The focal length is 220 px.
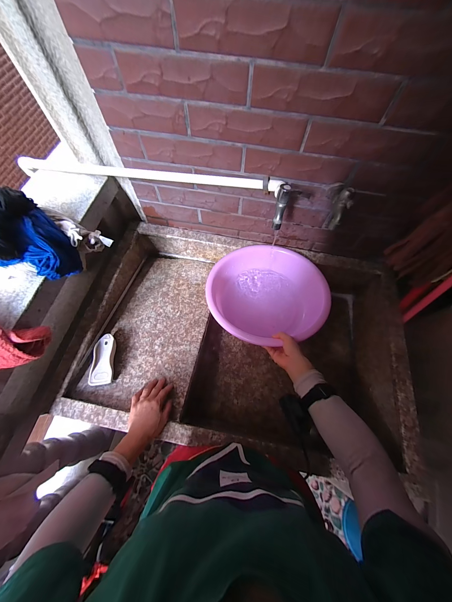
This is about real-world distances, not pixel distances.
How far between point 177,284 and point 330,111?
60.2 centimetres

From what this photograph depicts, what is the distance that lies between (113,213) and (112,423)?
0.592 meters

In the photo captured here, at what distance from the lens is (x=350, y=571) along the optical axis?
0.193 meters

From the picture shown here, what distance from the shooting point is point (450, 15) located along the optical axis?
280mm

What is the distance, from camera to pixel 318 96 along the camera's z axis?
0.373 metres

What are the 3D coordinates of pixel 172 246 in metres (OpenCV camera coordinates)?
(-0.201, -0.205, 0.813)

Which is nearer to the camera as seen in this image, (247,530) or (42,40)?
(247,530)

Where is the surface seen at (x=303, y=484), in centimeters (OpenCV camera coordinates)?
(16.3, 38.4, 45.6)

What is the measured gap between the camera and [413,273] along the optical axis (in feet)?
1.842

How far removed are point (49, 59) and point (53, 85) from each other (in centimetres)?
3.9

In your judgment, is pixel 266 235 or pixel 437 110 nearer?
pixel 437 110

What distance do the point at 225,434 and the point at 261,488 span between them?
25.3 cm

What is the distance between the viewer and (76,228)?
0.485 metres

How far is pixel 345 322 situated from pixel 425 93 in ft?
2.148

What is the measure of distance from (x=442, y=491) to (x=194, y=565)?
646mm

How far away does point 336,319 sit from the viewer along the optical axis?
832 millimetres

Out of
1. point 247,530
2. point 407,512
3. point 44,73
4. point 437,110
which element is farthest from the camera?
point 44,73

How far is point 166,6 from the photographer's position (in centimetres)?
31.8

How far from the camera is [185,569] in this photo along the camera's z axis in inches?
7.32

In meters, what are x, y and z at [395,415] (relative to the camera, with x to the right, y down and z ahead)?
(0.430, 0.290, 0.552)

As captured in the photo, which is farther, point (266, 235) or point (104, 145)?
point (266, 235)

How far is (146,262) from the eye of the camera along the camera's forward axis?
33.19 inches

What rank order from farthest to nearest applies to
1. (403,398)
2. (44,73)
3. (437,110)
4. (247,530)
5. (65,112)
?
(403,398)
(65,112)
(44,73)
(437,110)
(247,530)
